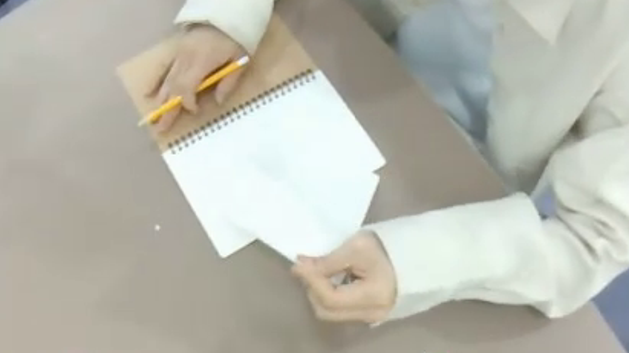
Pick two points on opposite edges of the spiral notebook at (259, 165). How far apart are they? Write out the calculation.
Real span ≈ 20.9 cm
Opposite edges: (196, 214), (343, 102)
Span in the image = √((343 − 196)² + (214 − 102)²) = 185 px
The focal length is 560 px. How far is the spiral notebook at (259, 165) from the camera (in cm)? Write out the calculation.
Distance from the camera = focal length × real span / span in the image = 560 × 20.9 / 185 = 63.3 cm
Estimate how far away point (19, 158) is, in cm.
59.8
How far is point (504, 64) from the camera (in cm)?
53.3
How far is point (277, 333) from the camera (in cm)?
55.4
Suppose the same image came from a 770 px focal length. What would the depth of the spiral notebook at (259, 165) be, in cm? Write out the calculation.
Distance from the camera = focal length × real span / span in the image = 770 × 20.9 / 185 = 87.0 cm
